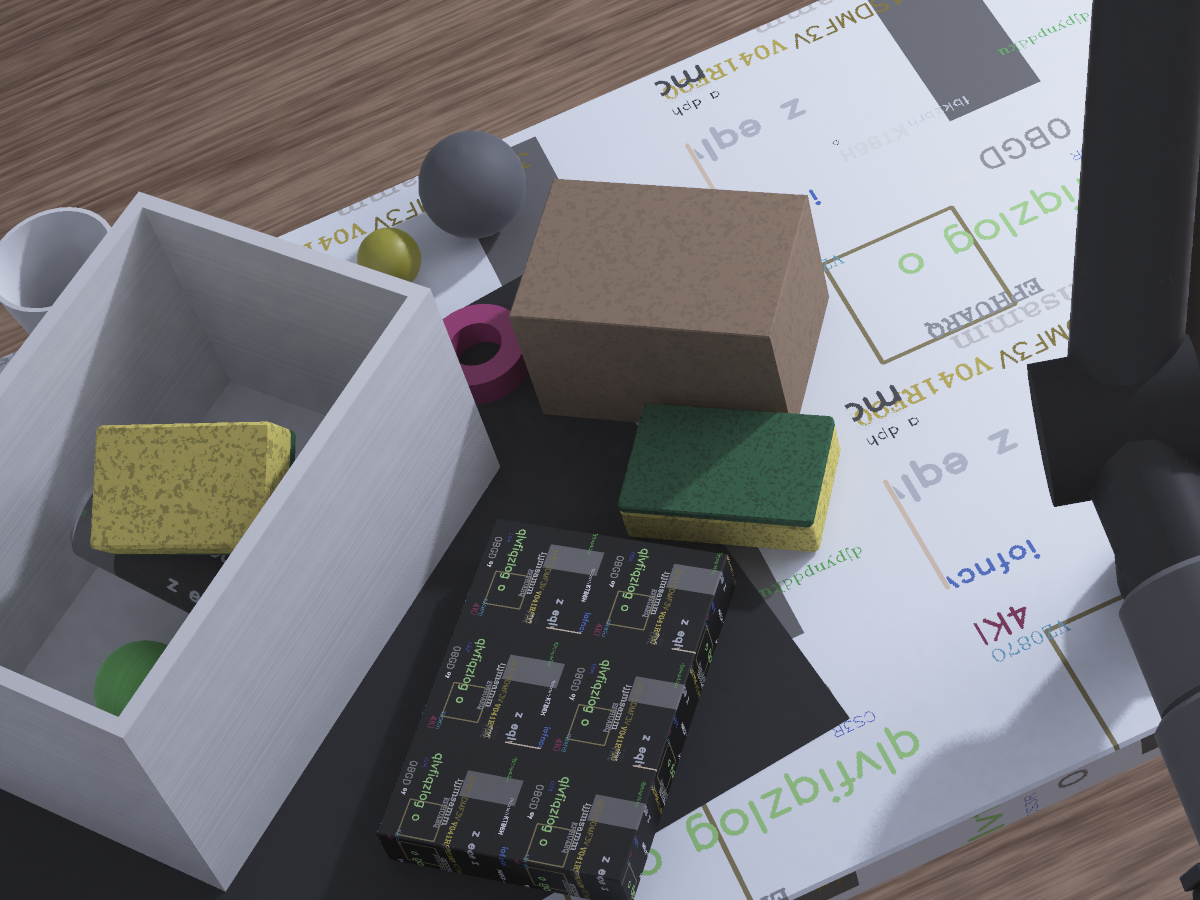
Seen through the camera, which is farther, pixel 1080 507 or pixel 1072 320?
pixel 1080 507

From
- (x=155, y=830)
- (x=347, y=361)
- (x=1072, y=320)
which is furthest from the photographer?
(x=347, y=361)

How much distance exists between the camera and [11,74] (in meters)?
2.932

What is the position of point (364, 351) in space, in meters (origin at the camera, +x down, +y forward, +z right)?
(-0.056, 1.615, -0.134)

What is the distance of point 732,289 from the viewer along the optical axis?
1.588m

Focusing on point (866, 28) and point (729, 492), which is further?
point (866, 28)

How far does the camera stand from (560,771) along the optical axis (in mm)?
1506

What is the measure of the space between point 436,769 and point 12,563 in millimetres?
280

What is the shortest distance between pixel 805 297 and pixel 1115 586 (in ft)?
0.809

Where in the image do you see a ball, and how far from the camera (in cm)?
(391,253), 173.3 cm

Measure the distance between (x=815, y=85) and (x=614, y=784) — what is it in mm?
520

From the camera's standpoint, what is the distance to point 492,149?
173.4cm

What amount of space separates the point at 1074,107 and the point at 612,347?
0.348 meters

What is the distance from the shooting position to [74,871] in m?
1.566

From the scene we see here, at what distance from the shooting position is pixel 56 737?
4.804 ft

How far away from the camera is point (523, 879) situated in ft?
4.914

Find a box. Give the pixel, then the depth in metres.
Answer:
[559, 711], 1.527 metres

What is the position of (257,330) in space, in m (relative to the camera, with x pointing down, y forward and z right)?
(-0.070, 1.665, -0.201)

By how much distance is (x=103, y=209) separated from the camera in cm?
279.6
